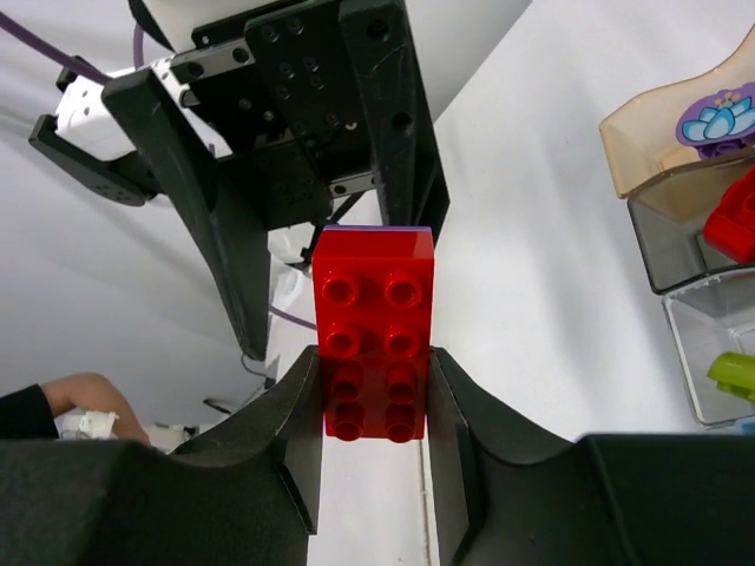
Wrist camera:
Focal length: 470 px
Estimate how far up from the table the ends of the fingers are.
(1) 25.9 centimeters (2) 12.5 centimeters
1
